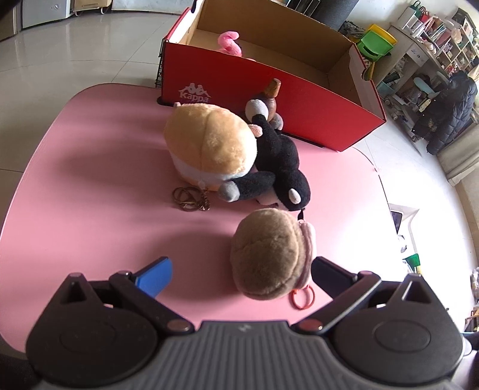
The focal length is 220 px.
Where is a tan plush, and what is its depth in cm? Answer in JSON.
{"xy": [273, 247], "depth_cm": 16.9}
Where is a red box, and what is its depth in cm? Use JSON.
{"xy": [326, 104], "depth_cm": 26.2}
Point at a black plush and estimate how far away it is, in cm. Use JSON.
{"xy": [277, 163], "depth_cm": 22.0}
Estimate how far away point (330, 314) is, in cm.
6.5
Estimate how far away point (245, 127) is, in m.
0.181
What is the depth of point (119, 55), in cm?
67.6
